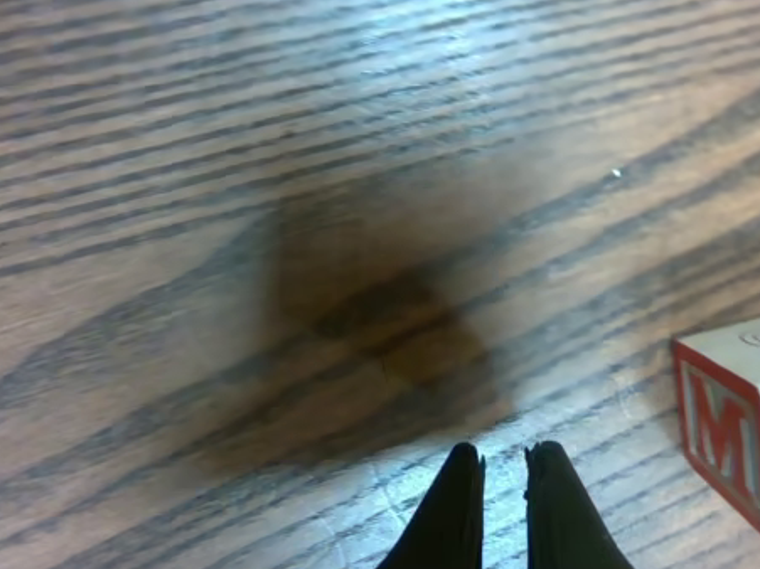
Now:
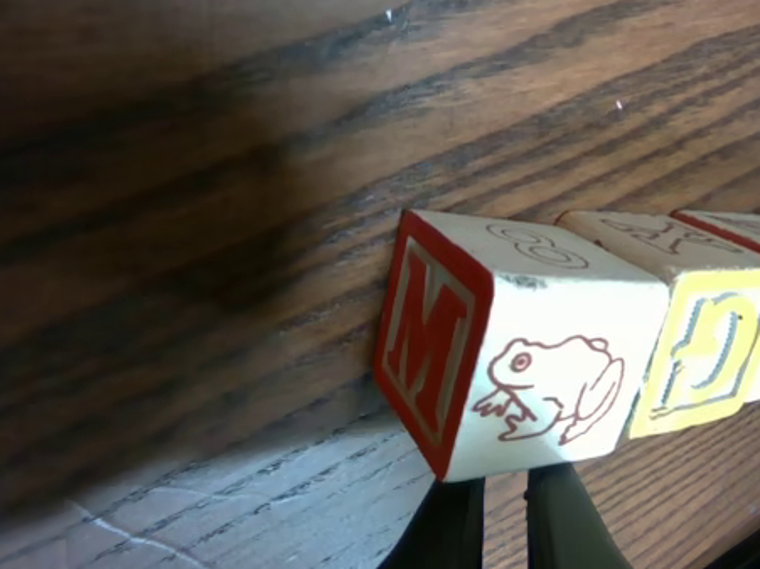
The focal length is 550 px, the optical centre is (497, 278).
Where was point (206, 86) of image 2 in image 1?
[501, 234]
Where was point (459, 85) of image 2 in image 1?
[670, 214]
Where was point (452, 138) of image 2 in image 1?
[666, 254]
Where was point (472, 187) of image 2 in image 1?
[686, 290]
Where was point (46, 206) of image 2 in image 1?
[408, 315]
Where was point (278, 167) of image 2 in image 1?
[542, 283]
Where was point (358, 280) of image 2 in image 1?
[596, 366]
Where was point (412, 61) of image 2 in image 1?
[633, 202]
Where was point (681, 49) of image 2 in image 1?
out of view
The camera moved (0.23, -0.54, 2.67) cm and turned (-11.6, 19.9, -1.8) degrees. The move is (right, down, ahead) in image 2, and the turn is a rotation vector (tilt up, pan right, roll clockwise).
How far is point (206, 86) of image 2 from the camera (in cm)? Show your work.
In image 1: (501, 234)
Lens distortion: small
Without the rotation = (501, 234) rotated by (11.6, -19.9, 1.8) degrees = (301, 108)
Disparity in x = 301 - 206 = 95 px
Pixels from centre = 301 - 497 = -196 px
Depth = (focal length * move right - pixels from centre * move ahead) / disparity = (550 * 0.23 - (-196) * 2.67) / 95 = (126.5 - (-523.32)) / 95 = 649.82 / 95 = 6.8 cm
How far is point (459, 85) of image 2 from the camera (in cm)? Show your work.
In image 1: (670, 214)
Lens distortion: small
Without the rotation = (670, 214) rotated by (11.6, -19.9, 1.8) degrees = (480, 104)
Disparity in x = 480 - 459 = 21 px
Pixels from centre = 480 - 497 = -17 px
Depth = (focal length * move right - pixels from centre * move ahead) / disparity = (550 * 0.23 - (-17) * 2.67) / 21 = (126.5 - (-45.39)) / 21 = 171.89 / 21 = 8.2 cm
